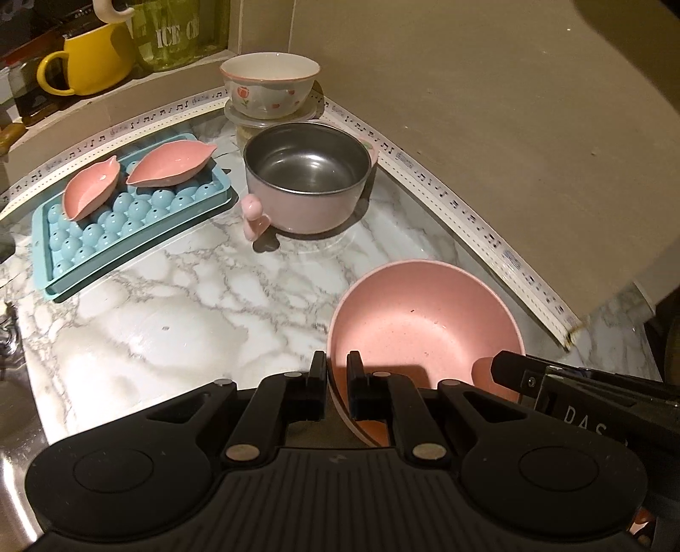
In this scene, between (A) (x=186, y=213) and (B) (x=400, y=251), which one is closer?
(A) (x=186, y=213)

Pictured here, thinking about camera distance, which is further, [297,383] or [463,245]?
[463,245]

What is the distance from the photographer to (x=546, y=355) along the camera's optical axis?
0.868 feet

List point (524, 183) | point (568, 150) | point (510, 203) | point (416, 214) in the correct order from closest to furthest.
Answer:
point (568, 150)
point (524, 183)
point (510, 203)
point (416, 214)

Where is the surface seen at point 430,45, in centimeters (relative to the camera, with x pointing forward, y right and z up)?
(21.7, 8.4, 21.2)

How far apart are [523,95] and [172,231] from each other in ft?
1.146

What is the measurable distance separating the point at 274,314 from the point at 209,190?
149mm

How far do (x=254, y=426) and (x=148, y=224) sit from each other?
26.6 centimetres

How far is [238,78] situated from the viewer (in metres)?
0.262

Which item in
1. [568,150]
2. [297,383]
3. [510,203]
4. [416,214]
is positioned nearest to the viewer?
[297,383]

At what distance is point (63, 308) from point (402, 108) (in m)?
0.401

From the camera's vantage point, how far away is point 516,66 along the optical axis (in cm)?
17.3

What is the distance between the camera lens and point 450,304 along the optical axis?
0.193 meters

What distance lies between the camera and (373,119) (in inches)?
12.68

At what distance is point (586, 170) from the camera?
0.568 feet

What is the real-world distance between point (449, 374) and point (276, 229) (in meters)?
0.221

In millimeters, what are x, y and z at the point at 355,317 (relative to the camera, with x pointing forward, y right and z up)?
(187, 11, -20)

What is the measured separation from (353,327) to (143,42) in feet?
1.252

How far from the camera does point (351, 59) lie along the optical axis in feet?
0.962

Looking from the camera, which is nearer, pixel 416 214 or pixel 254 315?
pixel 254 315

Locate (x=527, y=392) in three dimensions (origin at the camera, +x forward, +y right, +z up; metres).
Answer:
(0.132, 0.096, -0.055)

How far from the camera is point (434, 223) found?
31.3 cm

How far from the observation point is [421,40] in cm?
21.9
